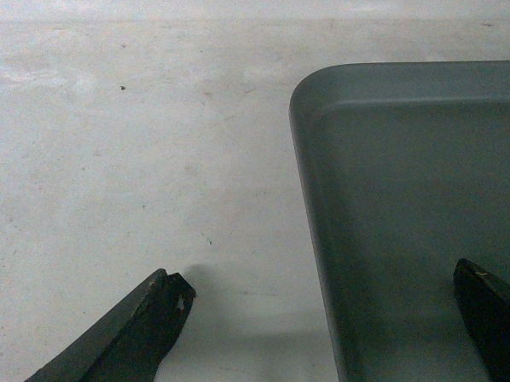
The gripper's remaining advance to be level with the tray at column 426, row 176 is 4.5 centimeters.
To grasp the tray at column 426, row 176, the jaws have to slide right.
